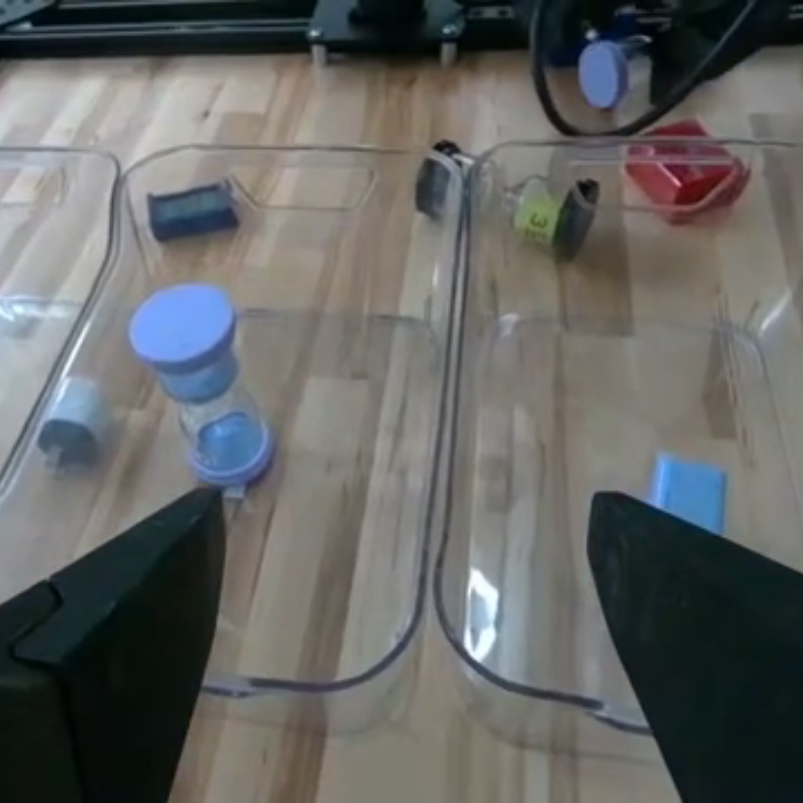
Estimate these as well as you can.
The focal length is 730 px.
- Robot, how far forward along the tool axis is the lilac timer at <186, 320> from your fingertips in inches?
- 7.9 inches
- How far laterally do the gripper fingers have to travel to be aligned with the lilac timer at <186, 320> in inches?
- left 2.9 inches
